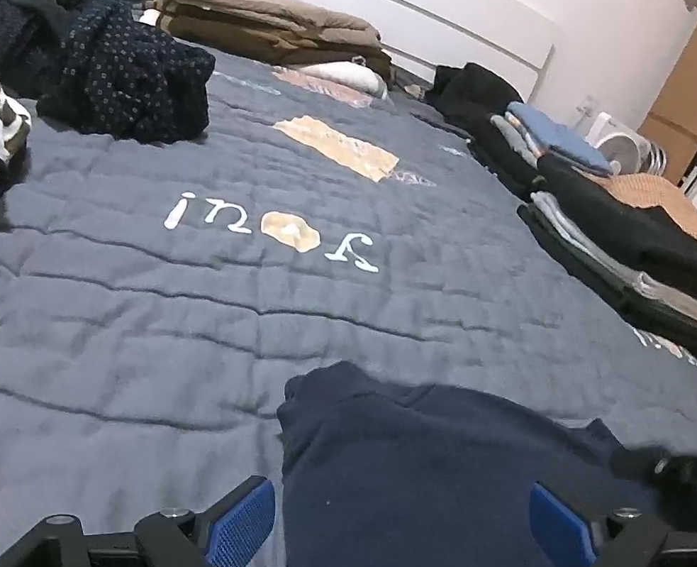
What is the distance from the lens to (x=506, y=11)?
157.0cm

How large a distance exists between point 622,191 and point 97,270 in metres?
1.599

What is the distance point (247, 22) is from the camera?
3.969 feet

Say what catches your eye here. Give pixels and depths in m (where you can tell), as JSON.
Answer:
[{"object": "grey-blue quilt", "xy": [140, 316], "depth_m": 0.303}, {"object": "navy garment", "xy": [423, 458]}]

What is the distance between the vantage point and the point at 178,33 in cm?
117.5

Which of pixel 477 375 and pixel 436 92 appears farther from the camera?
pixel 436 92

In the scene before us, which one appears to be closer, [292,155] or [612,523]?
[612,523]

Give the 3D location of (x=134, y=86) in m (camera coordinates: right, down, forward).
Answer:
(-0.231, -0.216, 0.513)

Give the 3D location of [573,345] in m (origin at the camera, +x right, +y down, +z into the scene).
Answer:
(0.227, 0.059, 0.503)

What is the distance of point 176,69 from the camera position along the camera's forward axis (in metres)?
0.530

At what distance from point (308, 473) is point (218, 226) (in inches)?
10.05

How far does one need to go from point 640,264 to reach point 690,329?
0.154 metres

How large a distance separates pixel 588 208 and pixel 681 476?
59.3cm

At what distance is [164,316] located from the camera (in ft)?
1.025

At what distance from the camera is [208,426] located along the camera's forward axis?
25.4 centimetres

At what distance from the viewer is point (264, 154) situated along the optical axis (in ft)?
2.125

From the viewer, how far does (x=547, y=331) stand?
50.8 cm

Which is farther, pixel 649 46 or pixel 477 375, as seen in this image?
pixel 649 46
